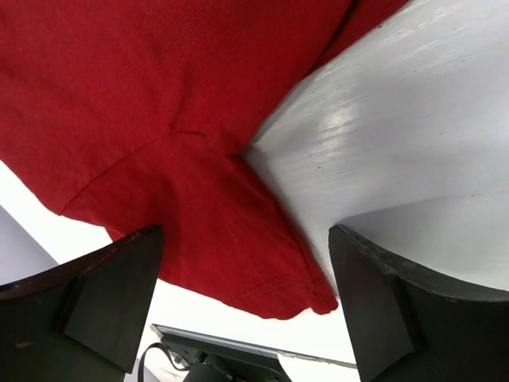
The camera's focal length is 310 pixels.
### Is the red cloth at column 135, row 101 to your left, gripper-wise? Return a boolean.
True

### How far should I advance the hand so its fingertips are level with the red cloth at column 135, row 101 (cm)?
Something like 5.6cm.

